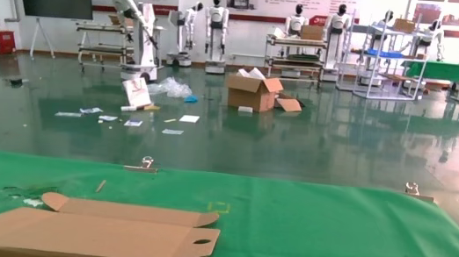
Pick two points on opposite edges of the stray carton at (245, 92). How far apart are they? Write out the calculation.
True size ≈ 57.8 cm
Opposite edges: (228, 91), (275, 95)
Size in the image = √((275 - 228)² + (95 - 91)²) = 47 px
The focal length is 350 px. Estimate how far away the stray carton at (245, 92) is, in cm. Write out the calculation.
Distance = focal length · true size / size in the image = 350 · 57.8 / 47 = 430.4 cm
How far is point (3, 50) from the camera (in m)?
6.049
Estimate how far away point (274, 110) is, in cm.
425.3
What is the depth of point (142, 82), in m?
3.873
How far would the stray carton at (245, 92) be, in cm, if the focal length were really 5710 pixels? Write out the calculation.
Distance = focal length · true size / size in the image = 5710 · 57.8 / 47 = 7022.1 cm
